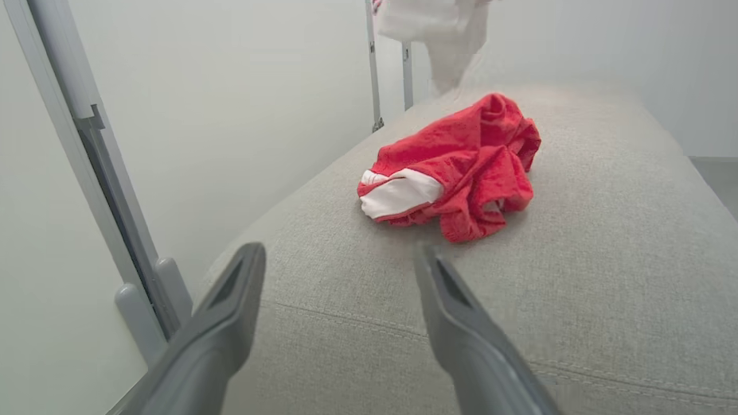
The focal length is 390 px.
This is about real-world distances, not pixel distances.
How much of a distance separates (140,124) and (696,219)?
2.342ft

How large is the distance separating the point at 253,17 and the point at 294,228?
1.980ft

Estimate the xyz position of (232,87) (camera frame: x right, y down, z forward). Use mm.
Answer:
(-277, -243, 785)

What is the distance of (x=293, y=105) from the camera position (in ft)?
3.274

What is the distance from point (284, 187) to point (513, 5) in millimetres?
875

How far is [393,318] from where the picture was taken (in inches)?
12.34

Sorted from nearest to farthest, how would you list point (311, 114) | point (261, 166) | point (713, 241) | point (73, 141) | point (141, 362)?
point (713, 241), point (73, 141), point (141, 362), point (261, 166), point (311, 114)

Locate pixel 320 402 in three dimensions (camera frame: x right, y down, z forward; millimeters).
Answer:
(-43, 175, 337)

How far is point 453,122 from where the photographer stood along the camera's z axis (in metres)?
0.380

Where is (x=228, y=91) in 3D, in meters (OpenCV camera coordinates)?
(-0.280, -0.235, 0.776)

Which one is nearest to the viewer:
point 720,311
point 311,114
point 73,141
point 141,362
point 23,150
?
point 720,311

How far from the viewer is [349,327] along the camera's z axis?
323 millimetres

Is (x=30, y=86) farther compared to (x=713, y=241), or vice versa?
(x=30, y=86)

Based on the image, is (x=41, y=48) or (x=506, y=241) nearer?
(x=506, y=241)

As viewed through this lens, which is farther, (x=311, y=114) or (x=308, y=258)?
(x=311, y=114)

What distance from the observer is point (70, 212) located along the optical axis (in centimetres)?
50.0

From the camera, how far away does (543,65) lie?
1239mm

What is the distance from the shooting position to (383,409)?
30.8 centimetres

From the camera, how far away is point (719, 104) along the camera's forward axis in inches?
45.58

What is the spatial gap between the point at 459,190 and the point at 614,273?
13.7 centimetres

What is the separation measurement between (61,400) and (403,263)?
0.521 metres

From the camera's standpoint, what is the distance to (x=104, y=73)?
537mm

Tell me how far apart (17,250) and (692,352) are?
0.667 metres
